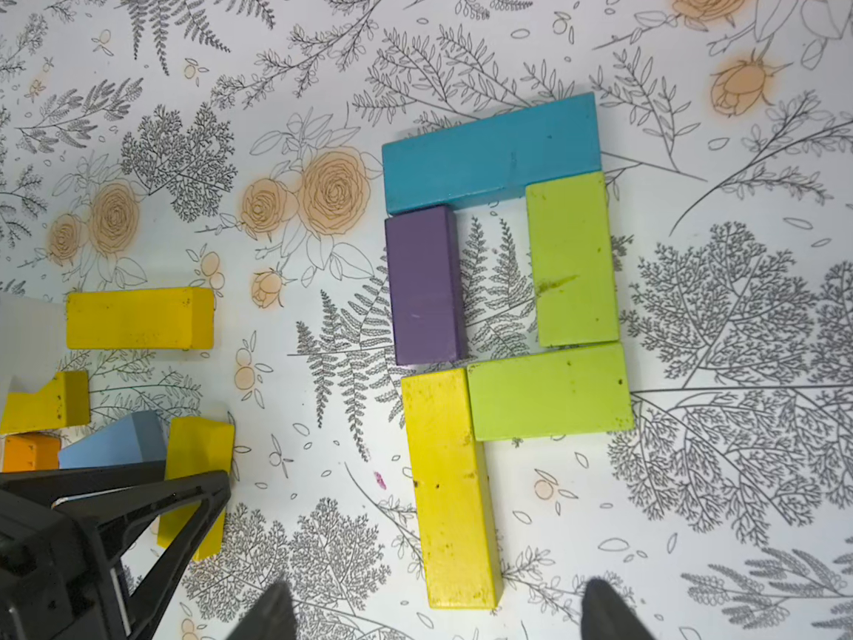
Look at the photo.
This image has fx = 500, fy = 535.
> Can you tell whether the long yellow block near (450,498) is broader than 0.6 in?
Yes.
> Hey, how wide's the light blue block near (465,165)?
1.2 in.
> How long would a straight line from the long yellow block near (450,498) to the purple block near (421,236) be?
4.0 in.
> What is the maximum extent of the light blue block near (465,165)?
3.5 in.
